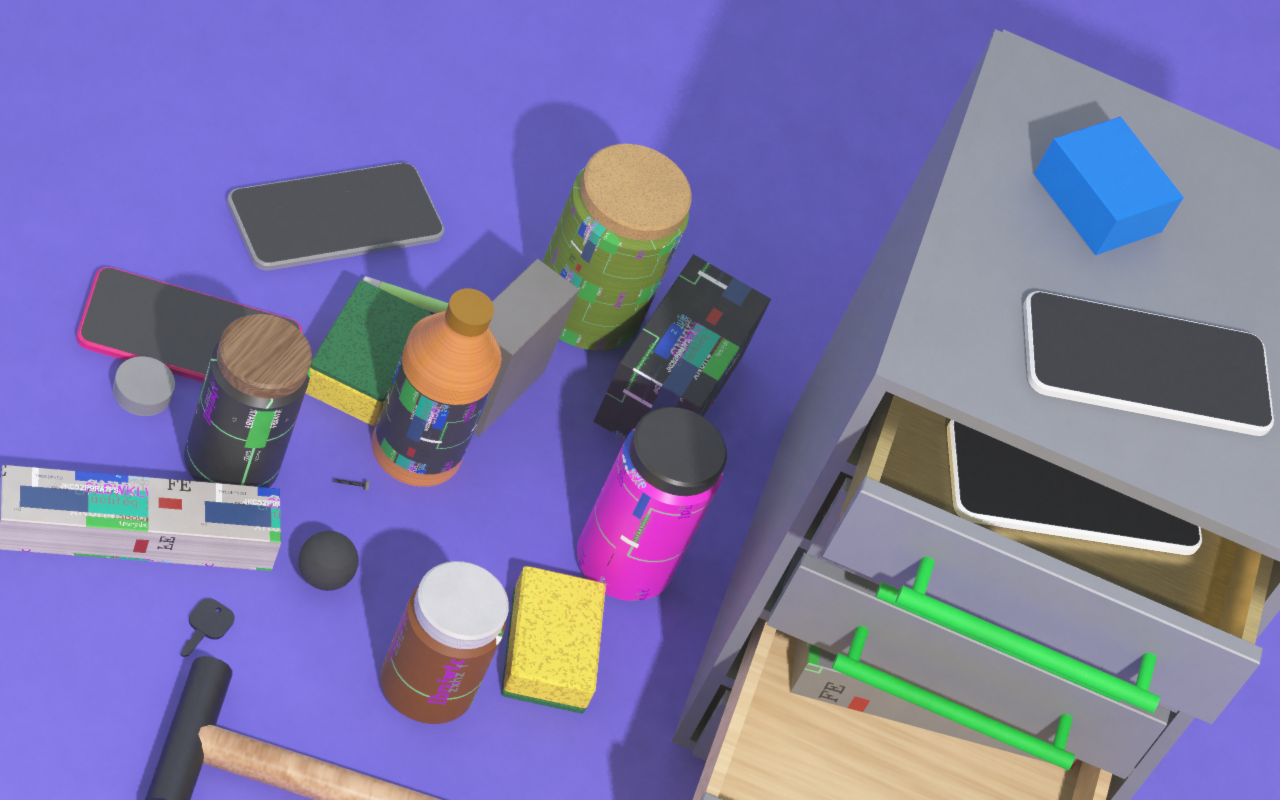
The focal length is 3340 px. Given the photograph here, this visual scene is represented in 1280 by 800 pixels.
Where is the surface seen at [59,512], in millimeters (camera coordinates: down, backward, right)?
(73, -2159, -376)

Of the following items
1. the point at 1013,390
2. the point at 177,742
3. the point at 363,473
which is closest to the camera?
the point at 1013,390

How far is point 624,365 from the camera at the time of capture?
7.591 ft

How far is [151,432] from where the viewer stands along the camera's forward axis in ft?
7.41

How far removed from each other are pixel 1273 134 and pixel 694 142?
0.51 meters

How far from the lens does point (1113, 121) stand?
2031 millimetres

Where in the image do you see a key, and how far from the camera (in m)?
[208,623], 2.180 m

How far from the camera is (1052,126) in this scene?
6.778 feet

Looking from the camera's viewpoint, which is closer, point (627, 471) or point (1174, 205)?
point (1174, 205)

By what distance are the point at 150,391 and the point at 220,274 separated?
0.426 feet

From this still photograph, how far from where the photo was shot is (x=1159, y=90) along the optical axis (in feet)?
8.97

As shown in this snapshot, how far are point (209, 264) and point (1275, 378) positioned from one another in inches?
30.71

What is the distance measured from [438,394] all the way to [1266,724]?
647 millimetres

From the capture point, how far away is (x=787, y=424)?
241.7 centimetres

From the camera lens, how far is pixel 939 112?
2.65m

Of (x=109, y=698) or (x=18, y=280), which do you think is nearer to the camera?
(x=109, y=698)

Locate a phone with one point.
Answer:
[334,216]

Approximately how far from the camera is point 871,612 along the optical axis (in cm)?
204.7

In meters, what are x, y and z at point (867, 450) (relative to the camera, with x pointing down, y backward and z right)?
(0.029, -1.948, 0.133)
